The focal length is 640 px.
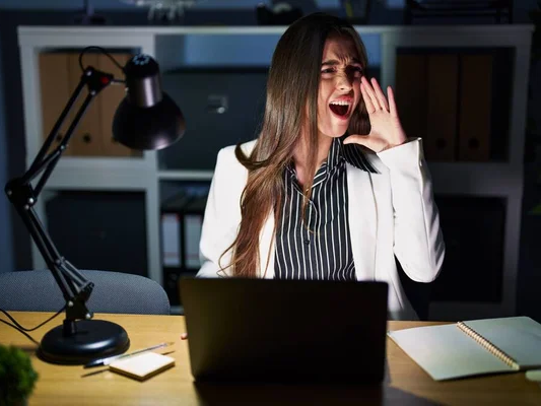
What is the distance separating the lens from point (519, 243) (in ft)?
8.26

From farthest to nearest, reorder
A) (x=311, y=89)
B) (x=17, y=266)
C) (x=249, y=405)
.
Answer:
(x=17, y=266)
(x=311, y=89)
(x=249, y=405)

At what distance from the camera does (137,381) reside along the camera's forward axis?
1055 millimetres

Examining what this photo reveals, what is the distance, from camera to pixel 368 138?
166 cm

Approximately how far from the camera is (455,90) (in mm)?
2275

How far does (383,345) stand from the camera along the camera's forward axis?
0.96 m

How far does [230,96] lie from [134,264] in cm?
77

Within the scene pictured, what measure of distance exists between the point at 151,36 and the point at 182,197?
680 millimetres

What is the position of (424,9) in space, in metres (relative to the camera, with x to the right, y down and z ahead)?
(0.57, -0.72, 2.36)

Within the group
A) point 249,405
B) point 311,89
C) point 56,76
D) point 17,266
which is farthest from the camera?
point 17,266

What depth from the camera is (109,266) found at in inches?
101

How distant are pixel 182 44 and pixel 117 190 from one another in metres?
0.66

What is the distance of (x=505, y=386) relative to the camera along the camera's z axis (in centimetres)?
102

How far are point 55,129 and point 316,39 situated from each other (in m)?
0.76

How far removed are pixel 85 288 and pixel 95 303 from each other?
1.18 feet

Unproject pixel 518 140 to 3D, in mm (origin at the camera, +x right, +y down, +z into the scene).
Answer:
(889, -224, 2284)

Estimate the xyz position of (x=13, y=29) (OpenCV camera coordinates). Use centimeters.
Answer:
(-112, -75, 279)

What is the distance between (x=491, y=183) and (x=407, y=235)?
2.88 feet

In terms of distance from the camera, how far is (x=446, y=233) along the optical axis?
2390 millimetres

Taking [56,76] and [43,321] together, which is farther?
[56,76]

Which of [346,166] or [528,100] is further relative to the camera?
[528,100]

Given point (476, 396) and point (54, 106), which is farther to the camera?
point (54, 106)

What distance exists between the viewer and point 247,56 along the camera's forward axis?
2.70 m
